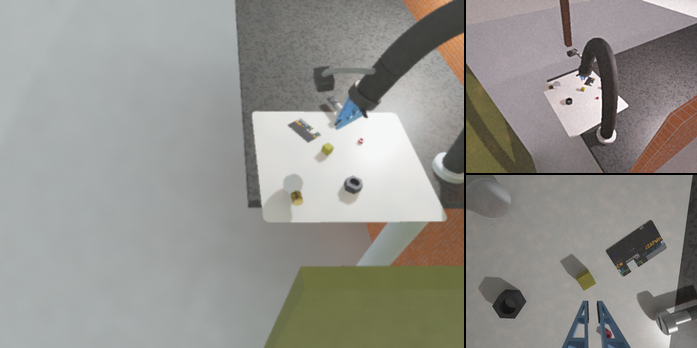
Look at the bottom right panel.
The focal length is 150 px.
- So is the nut near 505,309 closer to the fingertips, or the cube near 585,279?
- The nearer one: the cube.
- What is the card near 636,248's position relative to the fingertips, in the tool frame?
- Head 7.6cm to the right, 1.5cm up and 10.3cm forward.
